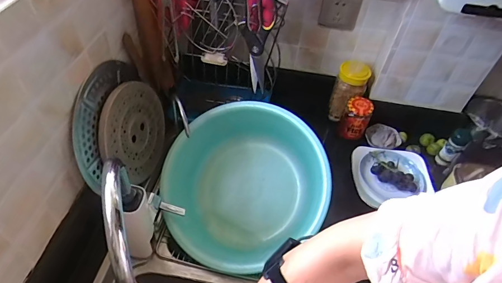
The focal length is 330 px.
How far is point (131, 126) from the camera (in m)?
0.74
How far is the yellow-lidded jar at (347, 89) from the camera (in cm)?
90.9
